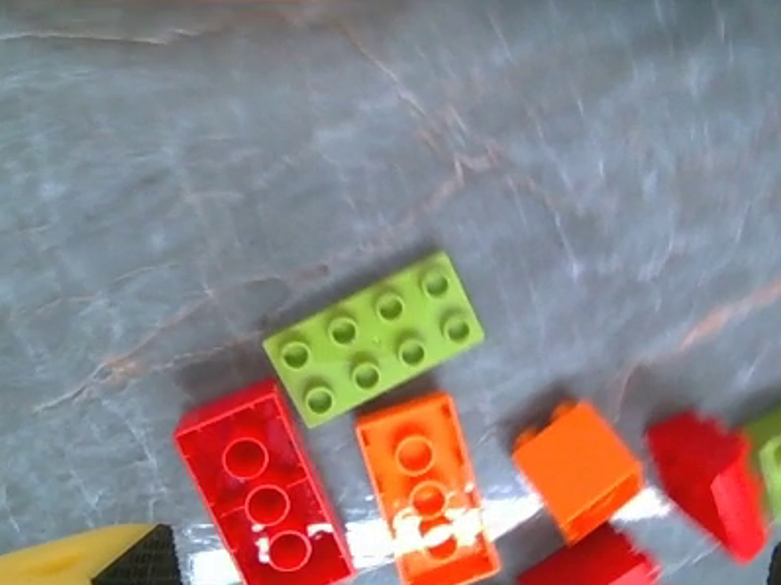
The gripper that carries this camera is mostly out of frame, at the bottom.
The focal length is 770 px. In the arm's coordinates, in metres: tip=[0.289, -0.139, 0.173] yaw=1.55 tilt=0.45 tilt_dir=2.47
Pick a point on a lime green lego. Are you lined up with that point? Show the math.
Lime green lego: at (401, 326)
Going straight down, the gripper lands at: (342, 343)
Error right in the picture ≈ 0.019 m
Error up in the picture ≈ 0.003 m
Picture right, in the arm's axes = (cos(yaw), sin(yaw)) = (cos(1.55), sin(1.55)) = (0.021, 1.000)
Picture up, in the arm's axes = (-sin(yaw), cos(yaw)) = (-1.000, 0.021)
Move = error right × picture right + error up × picture up = 0.019 × (0.021, 1.000) + 0.003 × (-1.000, 0.021) = (-0.003, 0.019) m
Target = tip + move = (0.289, -0.139) + (-0.003, 0.019) = (0.286, -0.120) m
Length of the move = √((-0.003)² + 0.019²) = 0.019 m
Lined up (within 0.02 m)? 0.019 < 0.02, so yes
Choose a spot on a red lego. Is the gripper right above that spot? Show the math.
Red lego: at (258, 479)
Going straight down, the gripper lands at: (342, 343)
Error right in the picture ≈ -0.027 m
Error up in the picture ≈ -0.039 m
Picture right, in the arm's axes = (cos(yaw), sin(yaw)) = (cos(1.55), sin(1.55)) = (0.021, 1.000)
Picture up, in the arm's axes = (-sin(yaw), cos(yaw)) = (-1.000, 0.021)
Move = error right × picture right + error up × picture up = -0.027 × (0.021, 1.000) + (-0.039) × (-1.000, 0.021) = (0.038, -0.028) m
Target = tip + move = (0.289, -0.139) + (0.038, -0.028) = (0.327, -0.167) m
Length of the move = √(0.038² + (-0.028)²) = 0.047 m
Lined up (within 0.02 m)? 0.047 ≥ 0.02, so no
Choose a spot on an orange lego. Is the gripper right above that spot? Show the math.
Orange lego: at (418, 464)
Going straight down, the gripper lands at: (342, 343)
Error right in the picture ≈ 0.023 m
Error up in the picture ≈ -0.042 m
Picture right, in the arm's axes = (cos(yaw), sin(yaw)) = (cos(1.55), sin(1.55)) = (0.021, 1.000)
Picture up, in the arm's axes = (-sin(yaw), cos(yaw)) = (-1.000, 0.021)
Move = error right × picture right + error up × picture up = 0.023 × (0.021, 1.000) + (-0.042) × (-1.000, 0.021) = (0.042, 0.022) m
Target = tip + move = (0.289, -0.139) + (0.042, 0.022) = (0.331, -0.117) m
Length of the move = √(0.042² + 0.022²) = 0.047 m
Lined up (within 0.02 m)? 0.047 ≥ 0.02, so no
